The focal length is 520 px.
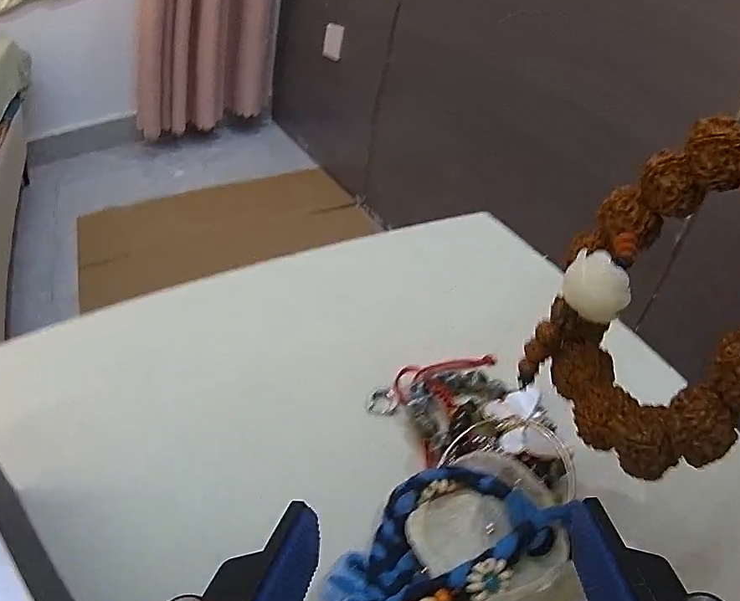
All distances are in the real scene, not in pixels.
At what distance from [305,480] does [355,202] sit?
3.809ft

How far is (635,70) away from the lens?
1.844 ft

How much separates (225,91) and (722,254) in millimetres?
1488

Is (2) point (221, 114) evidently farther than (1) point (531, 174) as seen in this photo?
Yes

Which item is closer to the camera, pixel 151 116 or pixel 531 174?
pixel 531 174

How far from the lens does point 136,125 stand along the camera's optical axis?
150.5 centimetres

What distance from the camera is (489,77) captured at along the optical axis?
80.4cm

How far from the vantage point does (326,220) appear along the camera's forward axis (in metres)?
1.21

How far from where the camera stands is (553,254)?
2.497 feet

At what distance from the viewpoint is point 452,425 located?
7.58 inches

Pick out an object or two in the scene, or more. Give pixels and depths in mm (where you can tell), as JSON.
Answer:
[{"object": "brown seed-bead bracelet", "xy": [703, 312]}, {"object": "dark wall", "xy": [569, 11], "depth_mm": 628}, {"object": "blue woven bracelet", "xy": [435, 563]}, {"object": "white table", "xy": [176, 429], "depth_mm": 192}]

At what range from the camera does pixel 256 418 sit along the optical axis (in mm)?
201

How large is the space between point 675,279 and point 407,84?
0.68m

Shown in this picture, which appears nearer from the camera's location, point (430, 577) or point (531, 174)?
point (430, 577)

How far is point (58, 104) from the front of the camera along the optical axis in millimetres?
1329

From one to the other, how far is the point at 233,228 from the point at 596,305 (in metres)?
1.12

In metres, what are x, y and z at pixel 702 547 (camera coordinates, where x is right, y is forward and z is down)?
(0.136, 0.161, 0.098)

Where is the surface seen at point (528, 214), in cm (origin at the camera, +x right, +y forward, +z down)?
(25.0, 79.5, -14.3)
